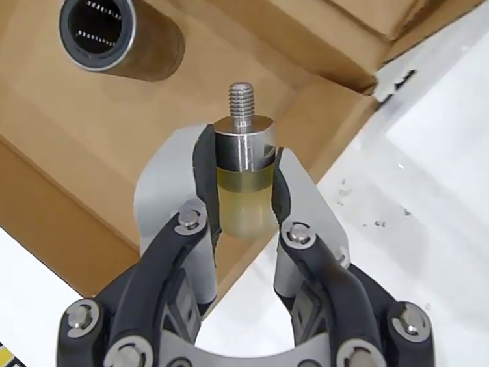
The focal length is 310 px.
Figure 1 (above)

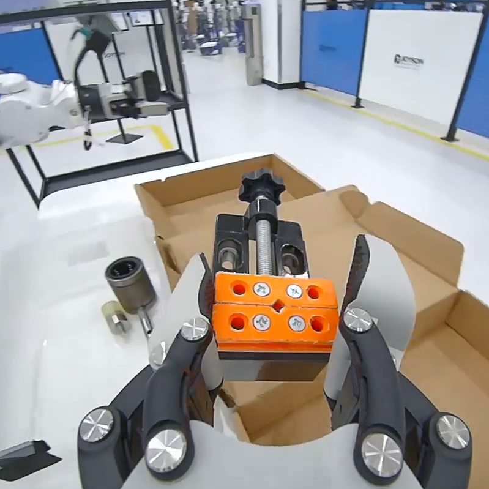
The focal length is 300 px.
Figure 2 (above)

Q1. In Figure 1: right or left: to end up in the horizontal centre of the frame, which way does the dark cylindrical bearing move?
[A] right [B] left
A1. [A]

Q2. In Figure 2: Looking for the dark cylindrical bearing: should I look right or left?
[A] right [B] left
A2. [B]

